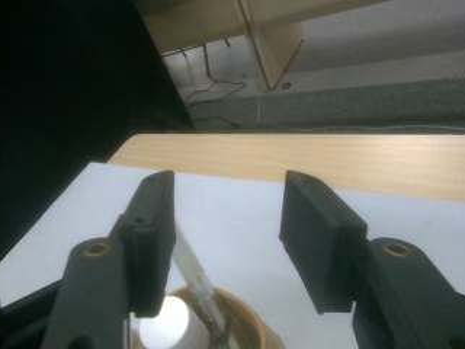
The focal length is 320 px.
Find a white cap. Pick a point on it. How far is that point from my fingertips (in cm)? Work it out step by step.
Where the fingertips would meet: pixel (226, 192), depth ≈ 11.2 cm
White cap: pixel (175, 330), depth ≈ 14.0 cm
Forward = object depth - fingertip depth = 14.0 - 11.2 = 2.8 cm
Right of the fingertips ≈ -2.1 cm
Down from the fingertips ≈ 6.3 cm
Distance = sqrt(forward^2 + right^2 + down^2) = sqrt(2.8^2 + (-2.1)^2 + 6.3^2) = 7.2 cm
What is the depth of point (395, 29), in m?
1.712
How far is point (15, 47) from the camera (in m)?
1.090
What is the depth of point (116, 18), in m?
1.183
